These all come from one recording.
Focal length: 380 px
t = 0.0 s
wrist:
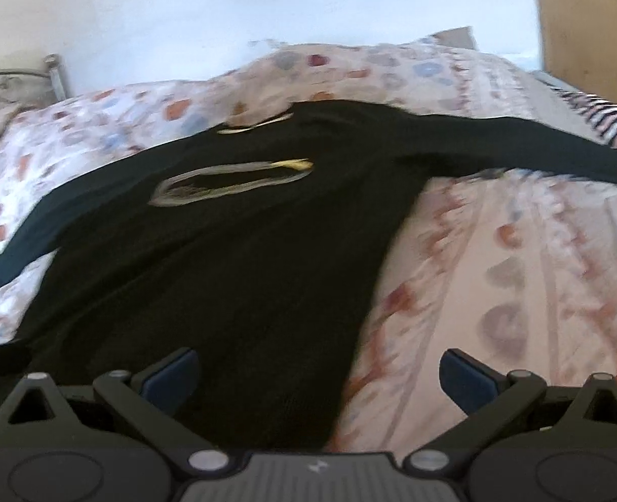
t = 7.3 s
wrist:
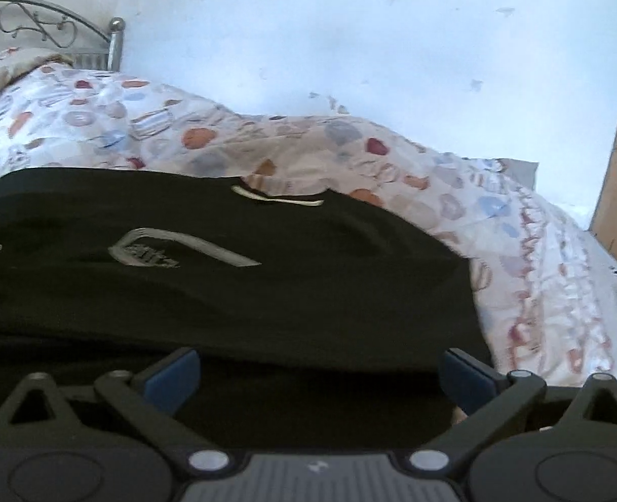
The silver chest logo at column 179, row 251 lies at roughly 14 inches from the camera.
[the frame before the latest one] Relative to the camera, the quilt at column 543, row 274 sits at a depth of 8 inches.
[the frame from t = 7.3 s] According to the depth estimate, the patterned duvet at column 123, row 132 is 23 inches from the camera.
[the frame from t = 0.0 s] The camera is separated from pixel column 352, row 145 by 19 inches.
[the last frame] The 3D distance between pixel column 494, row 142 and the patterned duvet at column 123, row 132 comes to 48 inches.
